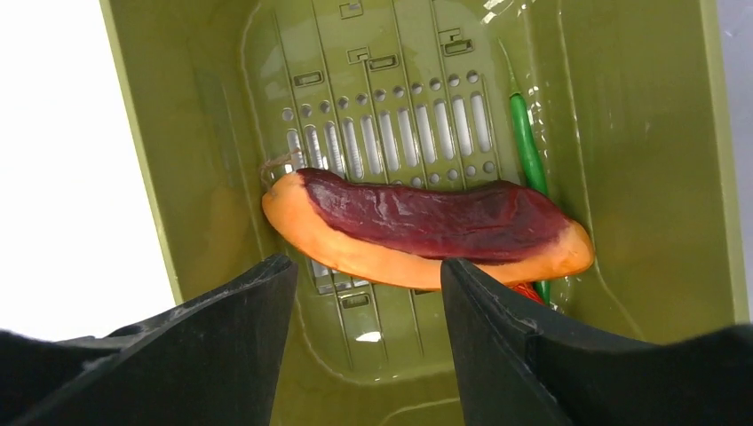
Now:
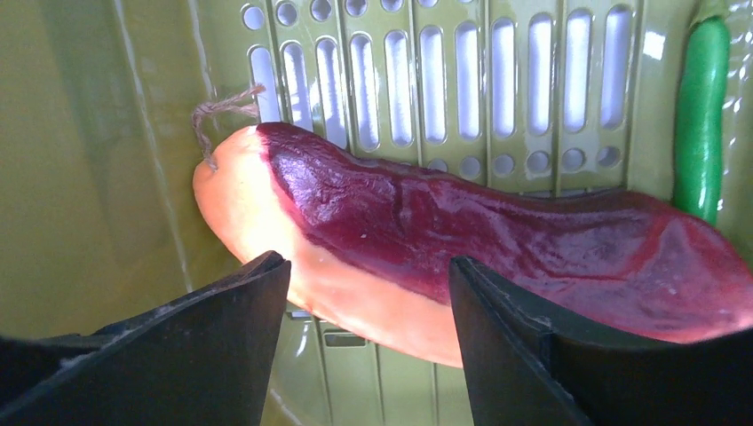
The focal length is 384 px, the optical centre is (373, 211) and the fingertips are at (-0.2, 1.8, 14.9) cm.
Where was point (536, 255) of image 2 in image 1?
[456, 219]
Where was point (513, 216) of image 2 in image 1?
[440, 200]
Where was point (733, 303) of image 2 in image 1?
[556, 228]
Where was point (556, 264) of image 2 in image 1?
[467, 223]
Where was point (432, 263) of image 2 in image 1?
[401, 231]
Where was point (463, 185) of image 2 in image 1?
[411, 189]
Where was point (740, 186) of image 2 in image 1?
[557, 173]
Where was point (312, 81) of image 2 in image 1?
[323, 144]
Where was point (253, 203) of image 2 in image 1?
[298, 211]
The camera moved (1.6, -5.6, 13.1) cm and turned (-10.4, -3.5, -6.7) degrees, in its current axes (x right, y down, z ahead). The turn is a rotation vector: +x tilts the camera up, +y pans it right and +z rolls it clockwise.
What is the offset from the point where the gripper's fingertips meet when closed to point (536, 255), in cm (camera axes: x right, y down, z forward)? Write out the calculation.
Match in image 1: (456, 219)
Lens distortion: small
Corrected for the turn = (456, 219) rotated by (10.4, 3.5, 6.7) degrees = (485, 160)
Disparity in y = 160 - 255 = -95 px
Pixels from centre = 160 - 211 = -51 px
Depth = (focal length * move down - pixels from centre * move ahead) / disparity = (384 * (-5.6) - (-51) * 13.1) / (-95) = (-2150.4 - (-668.1)) / (-95) = -1482.3 / (-95) = 15.6 cm
Right of the camera = (x - centre x) * depth / focal length = (536 - 373) * 15.6 / 384 = 6.6 cm
Down from the camera = (y - centre y) * depth / focal length = (255 - 211) * 15.6 / 384 = 1.8 cm
Offset = (right, down, depth) - fingertips = (6.6, 1.8, 15.6) - (-0.2, 1.8, 14.9) = (6.8, 0.0, 0.7) cm
Between the fingers? no
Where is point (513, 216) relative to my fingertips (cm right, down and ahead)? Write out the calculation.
Match in image 1: (440, 200)
Lens distortion: small
Corrected for the turn = (440, 200) rotated by (10.4, 3.5, 6.7) degrees = (471, 138)
Disparity in y = 138 - 216 = -78 px
Pixels from centre = 138 - 211 = -73 px
Depth = (focal length * move down - pixels from centre * move ahead) / disparity = (384 * (-5.6) - (-73) * 13.1) / (-78) = (-2150.4 - (-956.3)) / (-78) = -1194.1 / (-78) = 15.3 cm
Right of the camera = (x - centre x) * depth / focal length = (513 - 373) * 15.3 / 384 = 5.6 cm
Down from the camera = (y - centre y) * depth / focal length = (216 - 211) * 15.3 / 384 = 0.2 cm
Offset = (right, down, depth) - fingertips = (5.6, 0.2, 15.3) - (-0.2, 1.8, 14.9) = (5.8, -1.6, 0.4) cm
Between the fingers? no
